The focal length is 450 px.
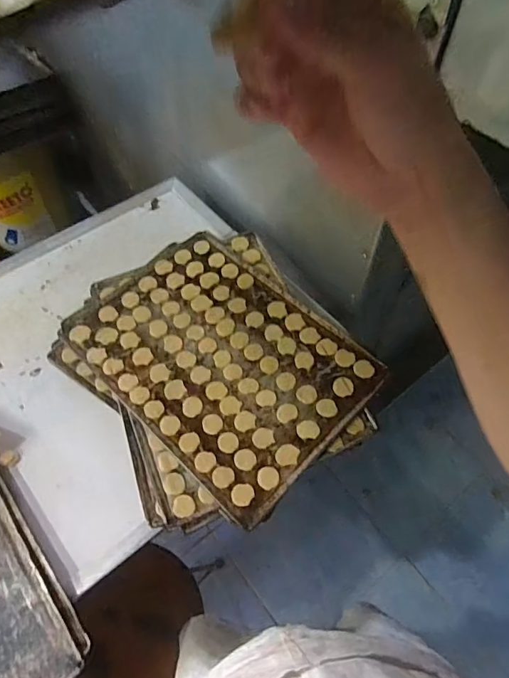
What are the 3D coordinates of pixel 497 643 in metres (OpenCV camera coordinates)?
(0.664, 0.833, 1.235)

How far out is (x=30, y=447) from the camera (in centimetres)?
69.7

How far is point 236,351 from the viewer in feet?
2.448

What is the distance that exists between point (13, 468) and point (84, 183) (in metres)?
1.439

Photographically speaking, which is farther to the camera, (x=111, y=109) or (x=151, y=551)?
(x=111, y=109)

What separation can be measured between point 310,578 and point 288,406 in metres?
0.830

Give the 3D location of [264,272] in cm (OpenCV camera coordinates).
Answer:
(1.8, -12.1, 82.7)

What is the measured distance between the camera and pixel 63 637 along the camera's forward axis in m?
0.552

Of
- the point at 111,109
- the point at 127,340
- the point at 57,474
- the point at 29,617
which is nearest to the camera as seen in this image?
the point at 29,617

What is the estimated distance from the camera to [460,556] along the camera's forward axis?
1333 millimetres

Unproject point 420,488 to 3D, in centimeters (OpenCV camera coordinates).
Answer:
(51.9, 46.8, 141.5)

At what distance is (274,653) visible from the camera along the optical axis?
447 millimetres

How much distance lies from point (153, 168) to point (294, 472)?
37.56 inches

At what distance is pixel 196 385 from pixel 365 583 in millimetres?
920

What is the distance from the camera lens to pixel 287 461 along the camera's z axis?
642 millimetres

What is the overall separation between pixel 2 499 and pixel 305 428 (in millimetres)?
448

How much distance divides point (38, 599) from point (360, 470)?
1.115 m

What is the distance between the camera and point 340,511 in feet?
4.397

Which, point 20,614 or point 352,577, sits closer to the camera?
point 20,614

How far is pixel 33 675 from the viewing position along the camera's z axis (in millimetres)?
536

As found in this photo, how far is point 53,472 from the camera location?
68.0 centimetres

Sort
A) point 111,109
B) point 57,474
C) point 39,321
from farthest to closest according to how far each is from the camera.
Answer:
point 111,109 → point 39,321 → point 57,474

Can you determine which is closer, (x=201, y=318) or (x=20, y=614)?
(x=20, y=614)
